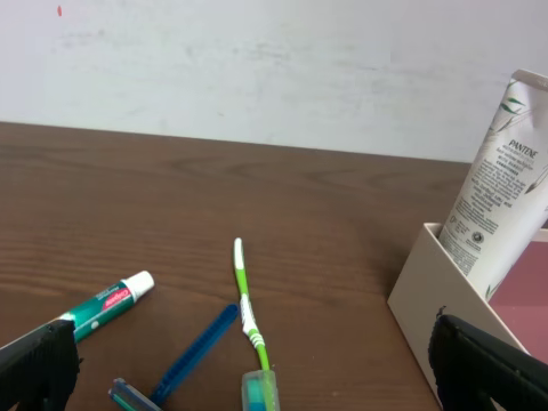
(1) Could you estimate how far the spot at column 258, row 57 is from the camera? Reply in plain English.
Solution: The spot at column 258, row 57 has a depth from the camera of 54.7cm.
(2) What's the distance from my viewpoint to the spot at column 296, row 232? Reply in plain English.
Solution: The range from the camera to the spot at column 296, row 232 is 42.9cm.
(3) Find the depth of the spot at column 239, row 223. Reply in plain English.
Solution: The distance between the lens and the spot at column 239, row 223 is 42.6cm.
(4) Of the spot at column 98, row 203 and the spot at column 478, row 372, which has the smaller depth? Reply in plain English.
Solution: Comparing the spot at column 98, row 203 with the spot at column 478, row 372, the nearer to the camera is the spot at column 478, row 372.
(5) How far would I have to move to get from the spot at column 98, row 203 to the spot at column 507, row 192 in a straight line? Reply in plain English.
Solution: The spot at column 98, row 203 and the spot at column 507, row 192 sit about 38.7cm from each other.
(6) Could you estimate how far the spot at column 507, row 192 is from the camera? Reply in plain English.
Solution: Measured from the camera, the spot at column 507, row 192 is 24.5cm away.
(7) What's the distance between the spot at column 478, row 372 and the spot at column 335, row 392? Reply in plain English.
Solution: The 3D distance between the spot at column 478, row 372 and the spot at column 335, row 392 comes to 22.1cm.
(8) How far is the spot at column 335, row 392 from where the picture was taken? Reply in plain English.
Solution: From where the picture was taken, the spot at column 335, row 392 is about 27.1cm away.
